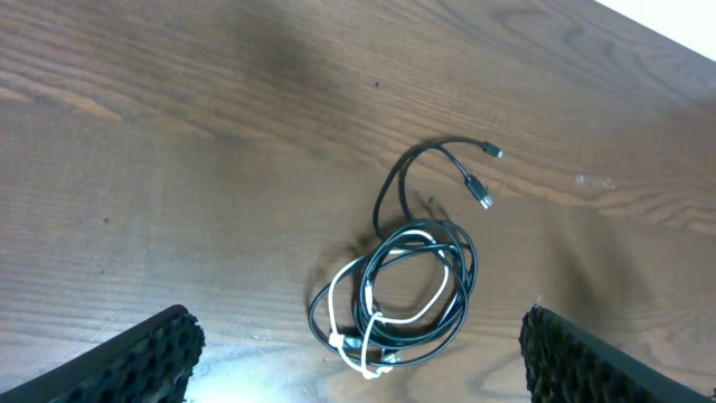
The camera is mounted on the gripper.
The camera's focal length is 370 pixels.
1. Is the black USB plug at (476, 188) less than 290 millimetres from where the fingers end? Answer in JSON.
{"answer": false}
